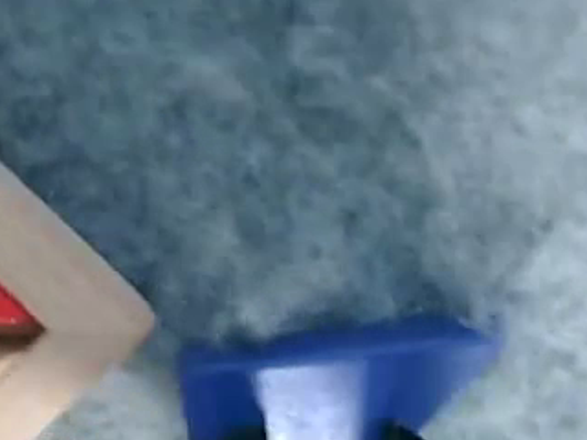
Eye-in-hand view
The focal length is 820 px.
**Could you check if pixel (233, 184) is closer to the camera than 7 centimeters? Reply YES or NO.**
NO.

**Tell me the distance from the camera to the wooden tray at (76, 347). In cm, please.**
Approximately 11.5 centimeters.

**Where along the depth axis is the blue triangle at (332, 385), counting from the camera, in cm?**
Approximately 11.7 centimeters.

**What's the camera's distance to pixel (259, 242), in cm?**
Approximately 11.9 centimeters.

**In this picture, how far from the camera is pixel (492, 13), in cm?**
Approximately 11.0 centimeters.

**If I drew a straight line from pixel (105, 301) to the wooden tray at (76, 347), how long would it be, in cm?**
Approximately 0.8 centimeters.

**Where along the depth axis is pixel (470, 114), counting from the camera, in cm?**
Approximately 11.3 centimeters.

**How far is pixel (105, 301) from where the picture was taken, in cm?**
Approximately 11.3 centimeters.

